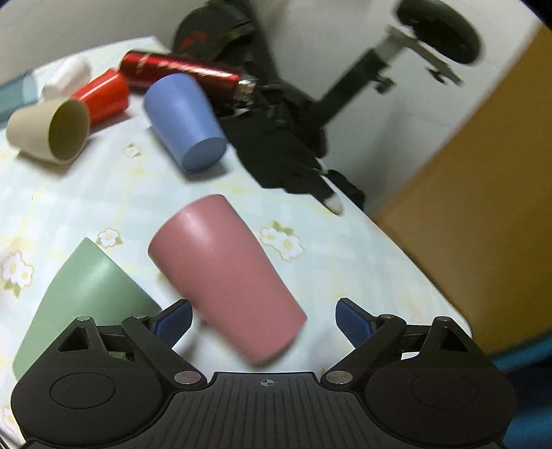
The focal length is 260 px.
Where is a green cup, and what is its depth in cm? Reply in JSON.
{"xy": [89, 286], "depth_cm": 11.2}
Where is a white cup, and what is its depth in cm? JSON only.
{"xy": [81, 70], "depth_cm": 23.6}
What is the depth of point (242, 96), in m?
0.293
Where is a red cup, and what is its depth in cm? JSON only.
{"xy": [106, 94], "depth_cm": 22.1}
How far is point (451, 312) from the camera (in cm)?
28.3
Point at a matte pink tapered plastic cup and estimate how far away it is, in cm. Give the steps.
Pixel: (207, 253)
Opposite edges: (176, 213), (283, 349)
Size in pixels = √((283 − 176)² + (349 − 213)²) = 173 px
Physical size ≈ 10.3 cm
Depth = focal length × physical size / size in pixels = 260 × 10.3 / 173 = 15.5 cm
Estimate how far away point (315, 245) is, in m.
0.261
